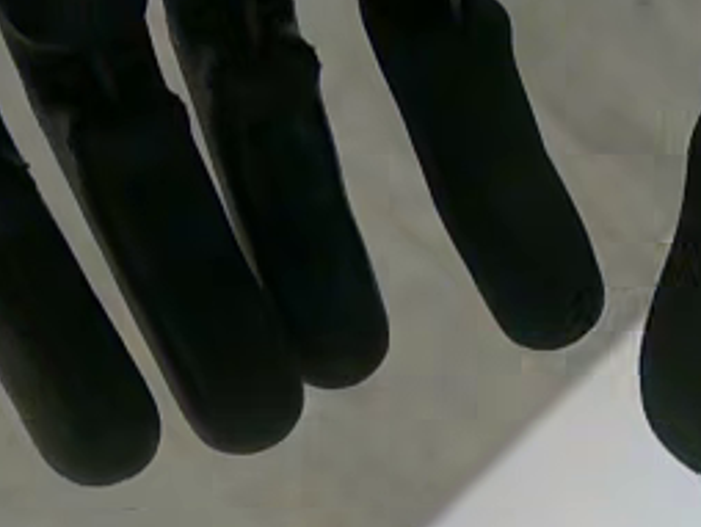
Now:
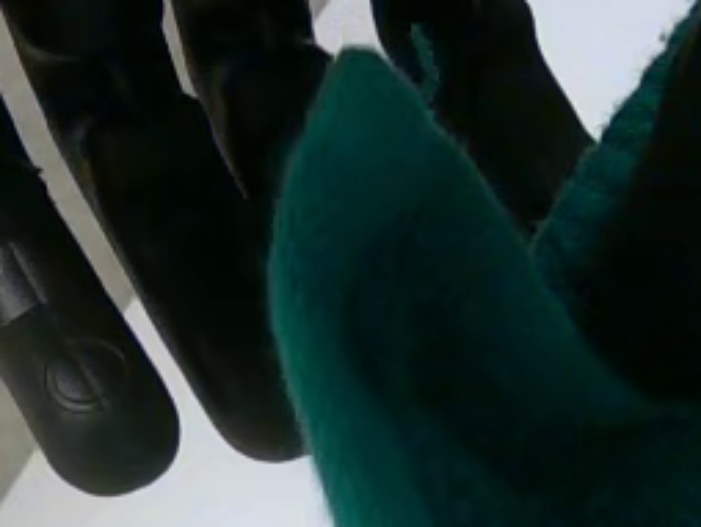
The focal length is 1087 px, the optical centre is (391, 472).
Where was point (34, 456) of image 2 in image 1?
out of view
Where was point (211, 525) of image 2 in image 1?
out of view
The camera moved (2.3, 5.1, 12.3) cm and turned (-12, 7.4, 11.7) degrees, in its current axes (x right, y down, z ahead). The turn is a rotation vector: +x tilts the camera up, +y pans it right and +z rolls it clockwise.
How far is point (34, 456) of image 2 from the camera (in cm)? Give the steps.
Match in image 1: out of view, so can't triangulate
Depth by eye ≈ 60.0 cm
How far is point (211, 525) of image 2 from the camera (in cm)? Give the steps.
Match in image 1: out of view, so can't triangulate
Depth by eye ≈ 35.0 cm
